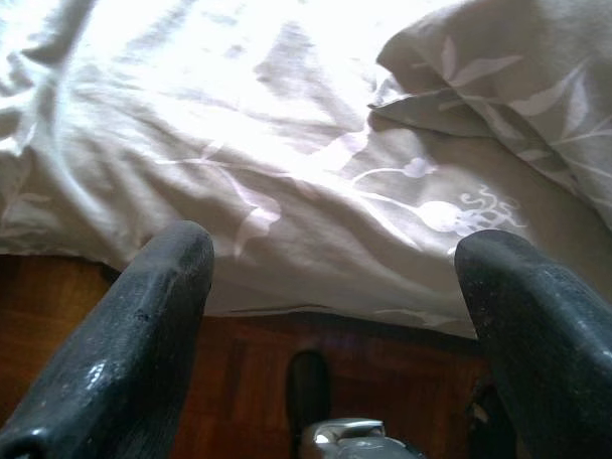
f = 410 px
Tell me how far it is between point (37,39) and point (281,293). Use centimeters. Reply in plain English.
A string stretched from point (37,39) to point (281,293) would measure 26.4cm.
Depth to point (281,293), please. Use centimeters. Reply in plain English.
From the lens, point (281,293) is about 34.6cm away.
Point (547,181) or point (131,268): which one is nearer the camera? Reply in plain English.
Of point (547,181) and point (131,268), the camera is closer to point (131,268).
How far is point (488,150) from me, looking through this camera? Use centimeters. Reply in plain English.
The estimated depth of point (488,150) from the camera is 27.9cm.
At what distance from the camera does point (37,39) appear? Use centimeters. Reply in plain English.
Looking through the camera, point (37,39) is about 28.3cm away.
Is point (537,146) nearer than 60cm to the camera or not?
yep
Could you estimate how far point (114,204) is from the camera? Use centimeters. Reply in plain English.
The camera sees point (114,204) at a depth of 28.7cm.
